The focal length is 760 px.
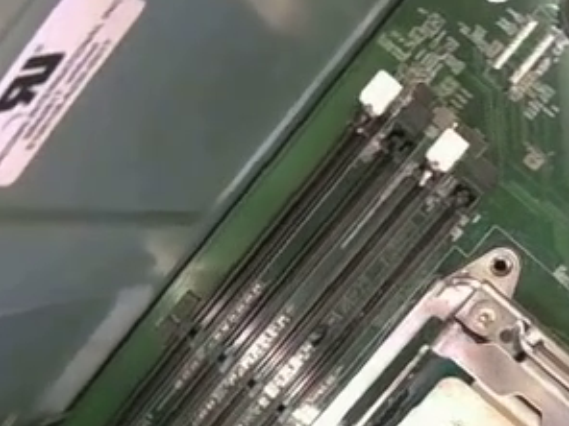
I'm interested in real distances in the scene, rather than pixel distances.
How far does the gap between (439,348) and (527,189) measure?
0.05m

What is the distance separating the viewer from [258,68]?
0.16 metres

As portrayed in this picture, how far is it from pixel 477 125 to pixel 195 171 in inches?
2.92

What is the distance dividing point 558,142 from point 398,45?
0.158 ft

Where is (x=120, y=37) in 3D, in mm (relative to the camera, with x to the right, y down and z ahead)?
(-21, -22, 104)

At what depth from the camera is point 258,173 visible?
0.681 feet

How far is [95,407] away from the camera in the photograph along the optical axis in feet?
0.71

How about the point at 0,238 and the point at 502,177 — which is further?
the point at 502,177

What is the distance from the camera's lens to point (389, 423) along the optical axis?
0.637 feet

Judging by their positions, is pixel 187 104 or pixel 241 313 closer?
pixel 187 104

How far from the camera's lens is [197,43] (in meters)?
0.12

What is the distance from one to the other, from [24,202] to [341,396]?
11.2 cm

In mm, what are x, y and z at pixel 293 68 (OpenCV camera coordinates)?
(2, -32, 176)

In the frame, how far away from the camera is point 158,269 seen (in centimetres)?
19.9

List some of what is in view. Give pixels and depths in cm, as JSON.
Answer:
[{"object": "socket", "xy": [502, 327], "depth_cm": 18.8}]

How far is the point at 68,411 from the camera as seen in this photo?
0.22 metres

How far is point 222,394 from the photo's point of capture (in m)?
0.21

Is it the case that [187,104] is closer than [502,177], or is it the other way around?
[187,104]
